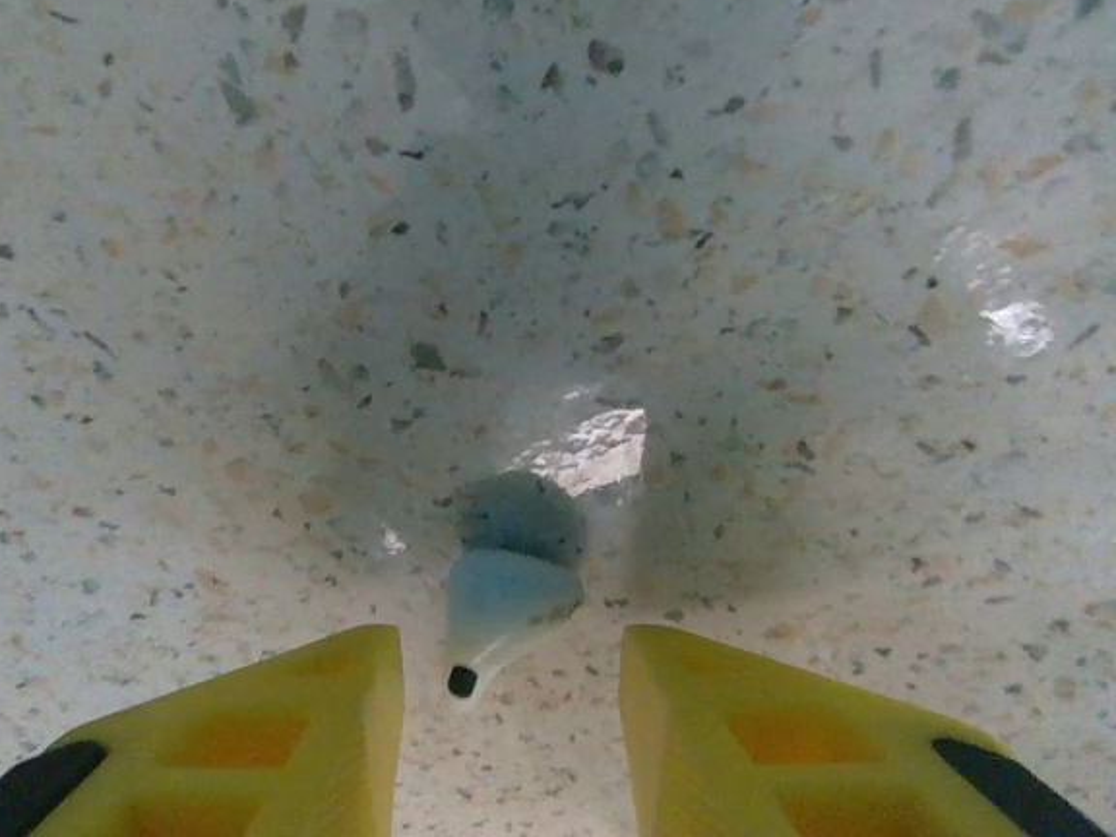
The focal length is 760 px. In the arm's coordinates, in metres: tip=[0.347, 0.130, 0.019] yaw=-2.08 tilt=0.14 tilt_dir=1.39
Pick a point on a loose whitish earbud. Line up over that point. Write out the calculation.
Loose whitish earbud: pixel (506, 599)
Going straight down, the gripper lands at: (510, 661)
Error right in the picture ≈ -0.001 m
Error up in the picture ≈ 0.010 m
Picture right, in the arm's axes = (cos(yaw), sin(yaw)) = (cos(-2.08), sin(-2.08)) = (-0.487, -0.873)
Picture up, in the arm's axes = (-sin(yaw), cos(yaw)) = (0.873, -0.487)
Move = error right × picture right + error up × picture up = -0.001 × (-0.487, -0.873) + 0.010 × (0.873, -0.487) = (0.009, -0.004) m
Goal = tip + move = (0.347, 0.130) + (0.009, -0.004) = (0.356, 0.126) m
Distance to move = √(0.009² + (-0.004)²) = 0.010 m
Lined up before moving (within 0.02 m)? 0.010 < 0.02, so yes
